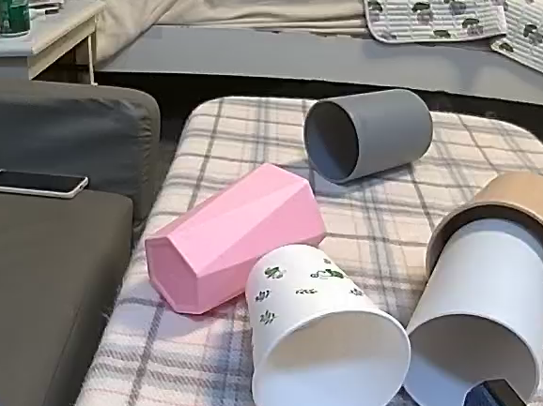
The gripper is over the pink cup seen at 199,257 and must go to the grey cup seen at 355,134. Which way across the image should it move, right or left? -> right
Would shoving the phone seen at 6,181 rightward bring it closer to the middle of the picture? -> yes
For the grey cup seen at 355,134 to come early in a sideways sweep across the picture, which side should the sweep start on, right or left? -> right
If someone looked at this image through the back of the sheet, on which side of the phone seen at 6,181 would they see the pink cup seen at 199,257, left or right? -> left
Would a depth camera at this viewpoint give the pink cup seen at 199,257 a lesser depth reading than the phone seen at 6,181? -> yes
